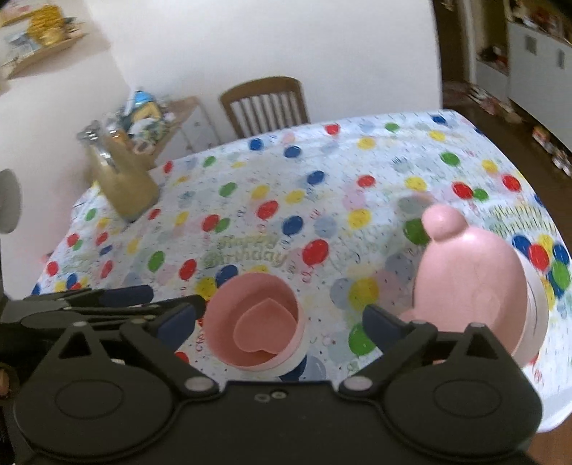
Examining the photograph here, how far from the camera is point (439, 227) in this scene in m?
0.32

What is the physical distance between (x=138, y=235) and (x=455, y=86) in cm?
328.7

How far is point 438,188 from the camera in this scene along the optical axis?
0.44 metres

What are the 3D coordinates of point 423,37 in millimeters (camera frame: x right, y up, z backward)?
(687, 979, -941)

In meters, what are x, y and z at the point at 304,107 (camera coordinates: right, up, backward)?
(0.090, 0.583, -1.159)

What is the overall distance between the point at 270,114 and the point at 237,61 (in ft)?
1.11

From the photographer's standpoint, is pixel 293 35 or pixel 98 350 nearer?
pixel 98 350

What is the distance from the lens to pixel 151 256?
53.5 cm

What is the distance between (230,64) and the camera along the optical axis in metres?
1.14

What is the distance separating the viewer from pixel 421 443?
0.110 ft

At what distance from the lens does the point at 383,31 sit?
0.96 metres

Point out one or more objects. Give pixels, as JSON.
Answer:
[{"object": "grey lamp", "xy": [7, 204]}]

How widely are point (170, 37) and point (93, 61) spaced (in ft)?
1.38

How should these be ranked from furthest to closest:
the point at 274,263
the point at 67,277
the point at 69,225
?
the point at 69,225
the point at 67,277
the point at 274,263

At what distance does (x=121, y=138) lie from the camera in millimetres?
835

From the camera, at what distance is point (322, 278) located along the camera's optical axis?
0.39 meters

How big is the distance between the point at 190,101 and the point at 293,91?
1.857 ft

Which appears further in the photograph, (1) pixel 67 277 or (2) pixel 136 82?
(2) pixel 136 82
